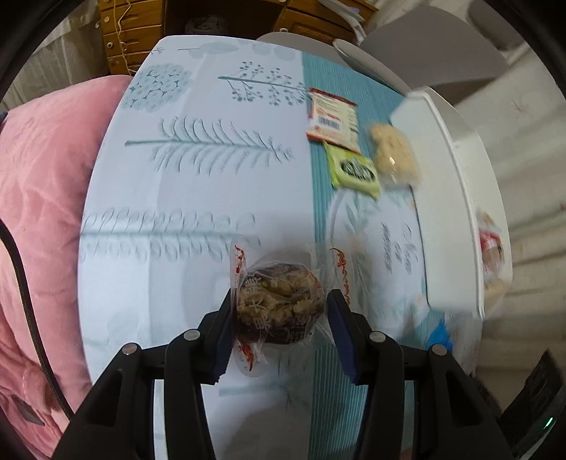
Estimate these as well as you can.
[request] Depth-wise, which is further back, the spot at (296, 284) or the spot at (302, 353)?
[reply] spot at (302, 353)
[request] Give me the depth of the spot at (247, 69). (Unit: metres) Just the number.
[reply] 0.201
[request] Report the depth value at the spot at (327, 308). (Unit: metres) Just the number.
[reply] 0.108
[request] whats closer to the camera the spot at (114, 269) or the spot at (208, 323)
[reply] spot at (208, 323)
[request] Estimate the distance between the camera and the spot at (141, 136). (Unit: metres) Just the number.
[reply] 0.151
